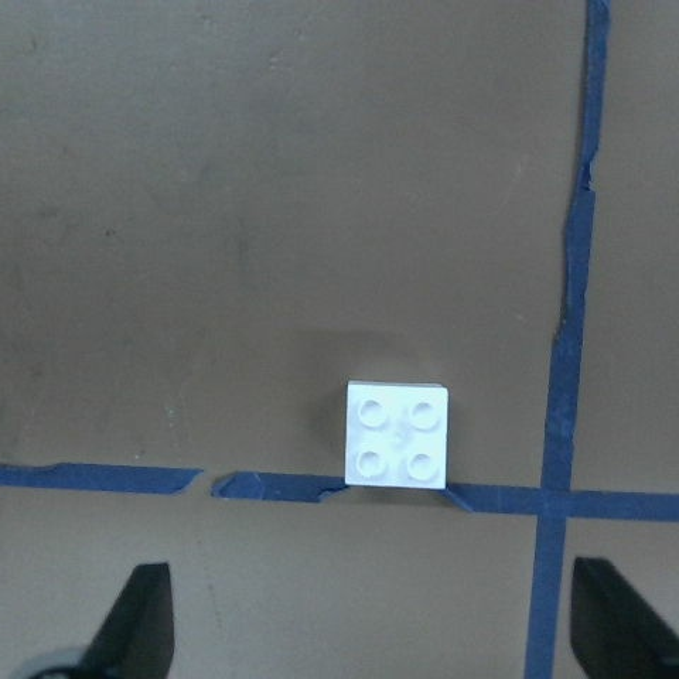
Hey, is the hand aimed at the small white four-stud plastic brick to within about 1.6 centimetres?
No
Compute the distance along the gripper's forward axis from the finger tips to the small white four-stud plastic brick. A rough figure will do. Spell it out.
Five centimetres
